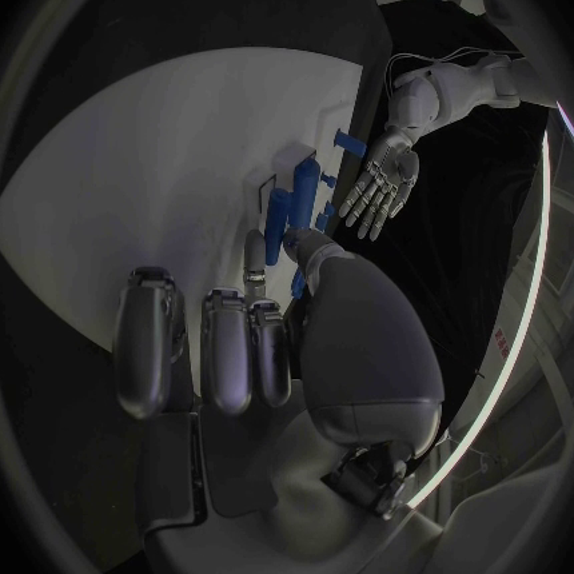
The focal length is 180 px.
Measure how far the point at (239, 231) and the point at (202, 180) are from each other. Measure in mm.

52mm

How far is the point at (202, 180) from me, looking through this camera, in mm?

81mm

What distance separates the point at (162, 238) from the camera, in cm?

7.5cm

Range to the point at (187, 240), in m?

0.090m

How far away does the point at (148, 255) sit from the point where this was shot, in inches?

2.8in

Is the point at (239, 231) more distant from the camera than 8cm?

Yes

